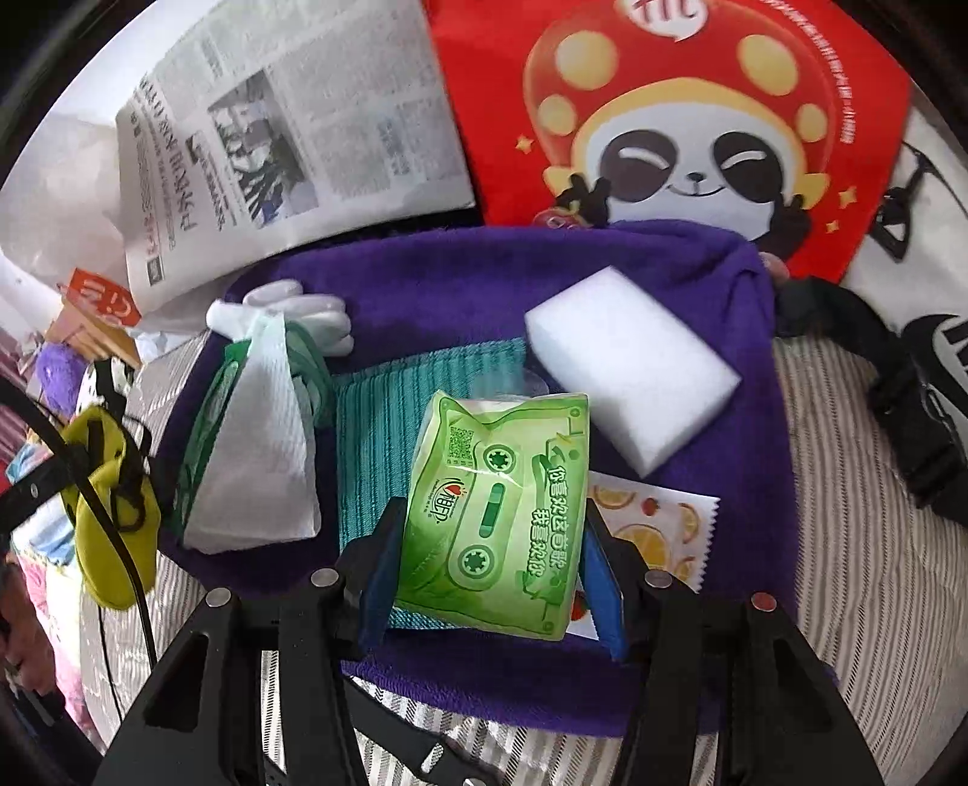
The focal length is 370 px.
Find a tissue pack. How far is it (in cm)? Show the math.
Location: (495, 511)
Edge pixels: (409, 497), (583, 519)
Span in the image = sqrt((583 - 409)^2 + (519 - 497)^2) = 175 px
True span ≈ 5.1 cm
Distance = focal length * true span / span in the image = 370 * 5.1 / 175 = 10.8 cm
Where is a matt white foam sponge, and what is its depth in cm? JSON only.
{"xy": [653, 383], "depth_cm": 12.5}
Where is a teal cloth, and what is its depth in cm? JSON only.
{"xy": [381, 402], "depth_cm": 15.8}
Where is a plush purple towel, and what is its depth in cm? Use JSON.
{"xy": [431, 290], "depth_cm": 20.5}
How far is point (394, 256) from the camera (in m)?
0.198
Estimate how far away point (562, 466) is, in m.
0.102
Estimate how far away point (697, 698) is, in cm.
4.2
